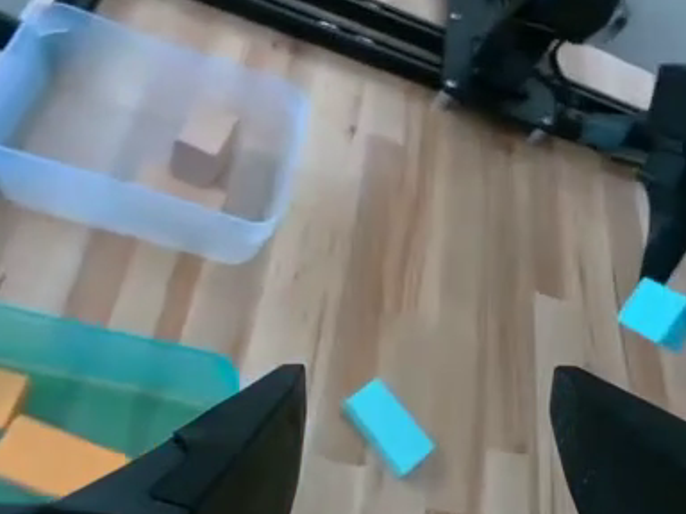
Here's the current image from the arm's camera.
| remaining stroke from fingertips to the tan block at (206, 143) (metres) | 0.31 |
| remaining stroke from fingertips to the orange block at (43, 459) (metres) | 0.14 |
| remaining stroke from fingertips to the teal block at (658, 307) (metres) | 0.22 |
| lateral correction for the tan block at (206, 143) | left |
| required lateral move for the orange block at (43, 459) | left |
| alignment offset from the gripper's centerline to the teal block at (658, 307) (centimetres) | 15 right, 7 down |
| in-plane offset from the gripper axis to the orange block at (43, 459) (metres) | 0.18 left, 0.12 down |
